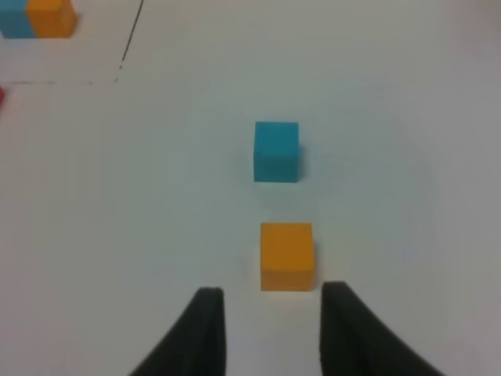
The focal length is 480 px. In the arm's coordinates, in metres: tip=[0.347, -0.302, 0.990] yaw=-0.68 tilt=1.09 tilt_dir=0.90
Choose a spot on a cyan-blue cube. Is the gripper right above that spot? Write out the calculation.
Cyan-blue cube: pixel (275, 151)
Spot straight below the gripper: below the picture
Gap right in the picture: about 0.025 m
Gap up in the picture: about 0.231 m
Picture right, in the arm's axes = (cos(yaw), sin(yaw)) = (cos(-0.68), sin(-0.68)) = (0.778, -0.629)
Picture up, in the arm's axes = (-sin(yaw), cos(yaw)) = (0.629, 0.778)
Move = gap right * picture right + gap up * picture up = 0.025 * (0.778, -0.629) + 0.231 * (0.629, 0.778) = (0.165, 0.164) m
New position = tip + move = (0.347, -0.302) + (0.165, 0.164) = (0.512, -0.138) m
Distance to move = sqrt(0.165^2 + 0.164^2) = 0.233 m
Lined up (within 0.02 m)? 0.233 >= 0.02, so no
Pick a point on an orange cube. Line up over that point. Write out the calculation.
Orange cube: pixel (286, 255)
Spot straight below the gripper: below the picture
Gap right in the picture: about 0.030 m
Gap up in the picture: about 0.133 m
Picture right, in the arm's axes = (cos(yaw), sin(yaw)) = (cos(-0.68), sin(-0.68)) = (0.778, -0.629)
Picture up, in the arm's axes = (-sin(yaw), cos(yaw)) = (0.629, 0.778)
Move = gap right * picture right + gap up * picture up = 0.030 * (0.778, -0.629) + 0.133 * (0.629, 0.778) = (0.107, 0.085) m
New position = tip + move = (0.347, -0.302) + (0.107, 0.085) = (0.454, -0.217) m
Distance to move = sqrt(0.107^2 + 0.085^2) = 0.137 m
Already lined up (within 0.02 m)? 0.137 >= 0.02, so no
